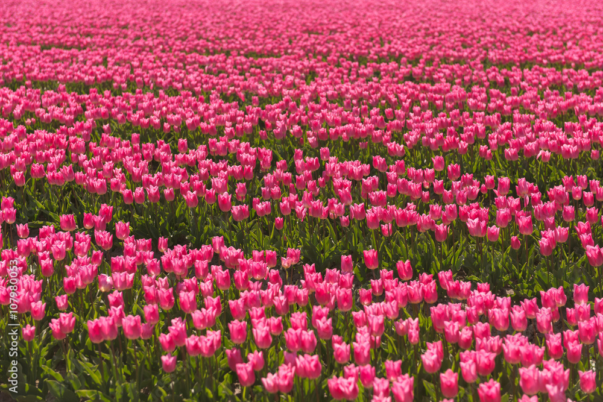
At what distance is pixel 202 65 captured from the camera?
458 inches

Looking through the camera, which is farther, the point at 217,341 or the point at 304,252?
the point at 304,252

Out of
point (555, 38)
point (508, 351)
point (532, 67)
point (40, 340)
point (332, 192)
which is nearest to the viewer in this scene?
point (508, 351)

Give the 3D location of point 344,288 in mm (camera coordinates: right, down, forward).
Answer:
(230, 470, 2764)

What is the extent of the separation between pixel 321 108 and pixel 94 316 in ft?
15.8

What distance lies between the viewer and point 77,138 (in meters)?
5.73

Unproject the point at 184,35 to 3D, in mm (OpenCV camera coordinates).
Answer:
(-3473, -4911, 15328)

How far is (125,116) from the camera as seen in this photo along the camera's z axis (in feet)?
23.2

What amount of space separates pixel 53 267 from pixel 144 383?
117cm

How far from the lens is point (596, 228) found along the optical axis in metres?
4.05

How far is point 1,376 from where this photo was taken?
9.51ft

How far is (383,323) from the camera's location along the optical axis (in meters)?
2.53

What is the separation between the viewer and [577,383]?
8.39 ft

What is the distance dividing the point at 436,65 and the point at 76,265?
940 cm

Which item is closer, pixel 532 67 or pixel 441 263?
pixel 441 263

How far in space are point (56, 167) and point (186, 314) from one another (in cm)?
288

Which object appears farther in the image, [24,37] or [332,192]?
[24,37]

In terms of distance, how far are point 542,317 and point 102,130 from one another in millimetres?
6305

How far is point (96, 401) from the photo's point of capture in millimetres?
2641

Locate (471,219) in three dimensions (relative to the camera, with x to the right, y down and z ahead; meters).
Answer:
(1.22, 0.13, 3.73)

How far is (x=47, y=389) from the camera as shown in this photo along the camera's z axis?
2816 mm

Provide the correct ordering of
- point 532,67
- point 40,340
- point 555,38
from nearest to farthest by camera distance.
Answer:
point 40,340 → point 532,67 → point 555,38

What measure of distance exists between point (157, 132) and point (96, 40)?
9015mm
